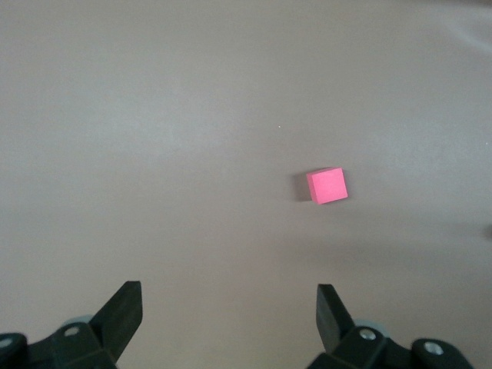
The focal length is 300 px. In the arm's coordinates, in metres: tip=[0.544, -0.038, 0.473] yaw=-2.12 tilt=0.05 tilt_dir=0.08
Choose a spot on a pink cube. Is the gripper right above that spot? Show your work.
Pink cube: pixel (327, 182)
Going straight down, the gripper lands at: (251, 206)
Offset right in the picture ≈ 0.148 m
Offset up in the picture ≈ 0.051 m
Picture right, in the arm's axes = (cos(yaw), sin(yaw)) = (cos(-2.12), sin(-2.12)) = (-0.522, -0.853)
Picture up, in the arm's axes = (-sin(yaw), cos(yaw)) = (0.853, -0.522)
Move = offset right × picture right + offset up × picture up = 0.148 × (-0.522, -0.853) + 0.051 × (0.853, -0.522) = (-0.034, -0.153) m
Target = tip + move = (0.544, -0.038) + (-0.034, -0.153) = (0.510, -0.191) m
Length of the move = √((-0.034)² + (-0.153)²) = 0.157 m
Lined up (within 0.02 m)? 0.157 ≥ 0.02, so no
